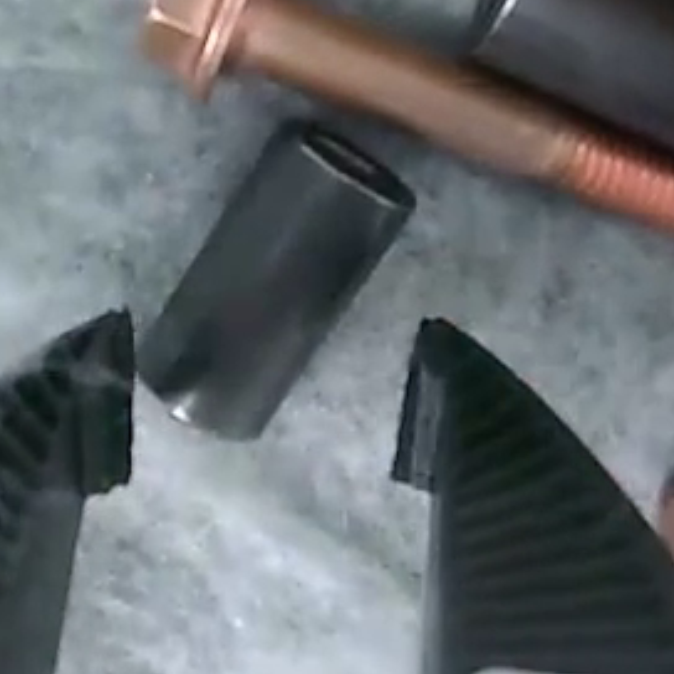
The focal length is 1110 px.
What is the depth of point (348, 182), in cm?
12.2
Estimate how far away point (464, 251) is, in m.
0.135
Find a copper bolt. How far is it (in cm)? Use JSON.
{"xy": [392, 75], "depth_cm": 12.3}
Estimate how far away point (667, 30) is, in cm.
11.3
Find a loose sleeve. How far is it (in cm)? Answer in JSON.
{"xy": [273, 281], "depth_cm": 12.5}
